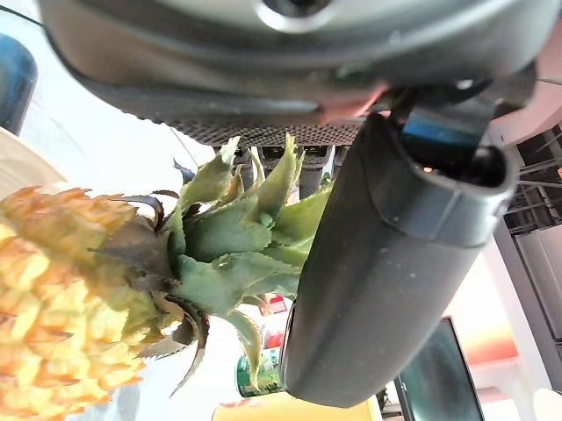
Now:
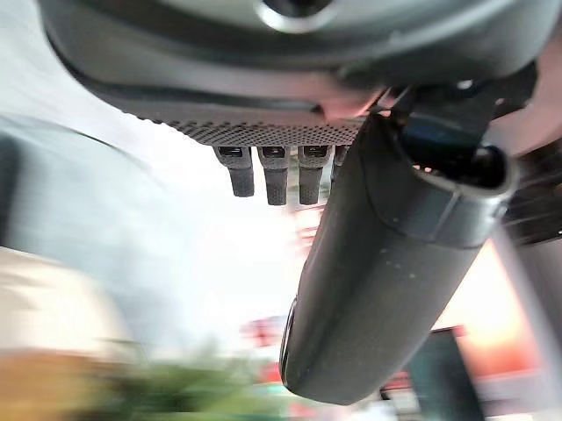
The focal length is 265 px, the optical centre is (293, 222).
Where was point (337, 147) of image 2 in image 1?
on the gripper
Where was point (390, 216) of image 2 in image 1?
on the gripper
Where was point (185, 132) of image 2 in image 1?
on the gripper
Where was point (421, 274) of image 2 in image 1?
on the gripper
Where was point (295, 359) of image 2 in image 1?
on the gripper
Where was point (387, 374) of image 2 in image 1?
on the gripper
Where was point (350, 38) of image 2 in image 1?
on the gripper
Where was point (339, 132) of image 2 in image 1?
on the gripper
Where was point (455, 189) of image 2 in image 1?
on the gripper
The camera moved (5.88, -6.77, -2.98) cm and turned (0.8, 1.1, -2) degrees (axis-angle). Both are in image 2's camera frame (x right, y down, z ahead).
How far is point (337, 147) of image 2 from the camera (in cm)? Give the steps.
In image 1: it moves with the camera, so can't triangulate
Depth ≈ 11.8 cm
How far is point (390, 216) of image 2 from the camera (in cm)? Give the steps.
In image 1: it moves with the camera, so can't triangulate
Depth ≈ 5.1 cm
